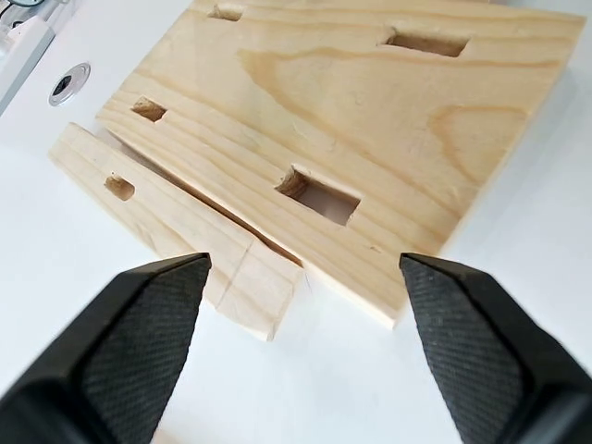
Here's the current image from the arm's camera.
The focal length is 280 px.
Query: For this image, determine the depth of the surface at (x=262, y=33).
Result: Roughly 18.3 centimetres from the viewpoint.
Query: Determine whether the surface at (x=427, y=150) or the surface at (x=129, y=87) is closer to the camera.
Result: The surface at (x=427, y=150) is closer to the camera.
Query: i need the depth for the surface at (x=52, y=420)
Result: It's about 4.5 centimetres away.
